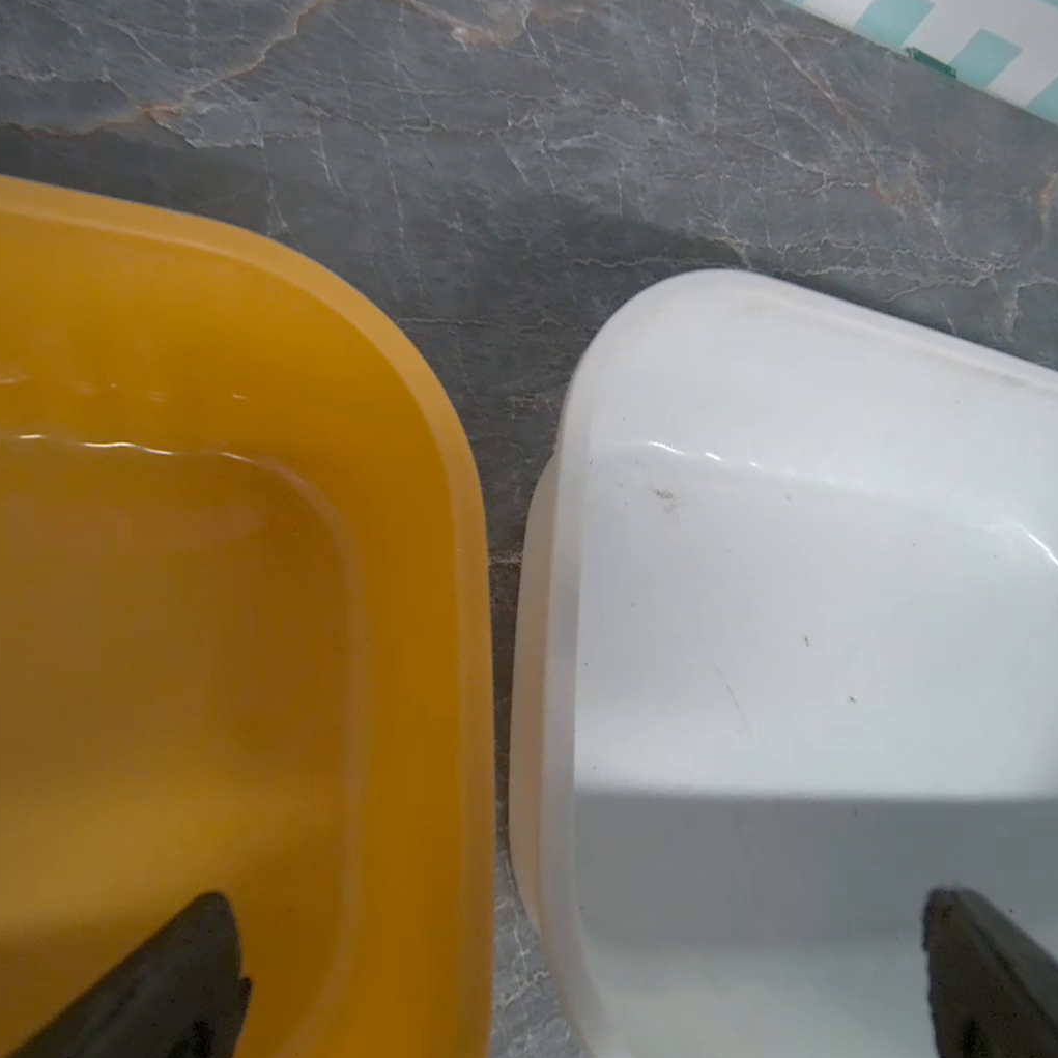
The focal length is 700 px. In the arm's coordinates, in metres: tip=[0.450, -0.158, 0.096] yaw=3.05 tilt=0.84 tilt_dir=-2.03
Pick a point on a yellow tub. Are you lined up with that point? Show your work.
Yellow tub: pixel (29, 561)
Where the gripper would land if lowered vertically: (525, 911)
Error right in the image ≈ -0.093 m
Error up in the image ≈ 0.062 m
Image right, in the arm's axes = (cos(yaw), sin(yaw)) = (cos(3.05), sin(3.05)) = (-0.996, 0.091)
Image up, in the arm's axes = (-sin(yaw), cos(yaw)) = (-0.091, -0.996)
Move = error right * image right + error up * image up = -0.093 * (-0.996, 0.091) + 0.062 * (-0.091, -0.996) = (0.087, -0.070) m
Target = tip + move = (0.450, -0.158) + (0.087, -0.070) = (0.537, -0.228) m
Length of the move = sqrt(0.087^2 + (-0.070)^2) = 0.112 m
Lined up (within 0.02 m)? 0.112 >= 0.02, so no
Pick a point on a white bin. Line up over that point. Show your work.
White bin: pixel (913, 638)
Where the gripper would land if lowered vertically: (525, 911)
Error right in the image ≈ 0.154 m
Error up in the image ≈ 0.061 m
Image right, in the arm's axes = (cos(yaw), sin(yaw)) = (cos(3.05), sin(3.05)) = (-0.996, 0.091)
Image up, in the arm's axes = (-sin(yaw), cos(yaw)) = (-0.091, -0.996)
Move = error right * image right + error up * image up = 0.154 * (-0.996, 0.091) + 0.061 * (-0.091, -0.996) = (-0.159, -0.047) m
Target = tip + move = (0.450, -0.158) + (-0.159, -0.047) = (0.291, -0.205) m
Length of the move = sqrt((-0.159)^2 + (-0.047)^2) = 0.166 m
Lined up before moving (within 0.02 m)? 0.166 >= 0.02, so no
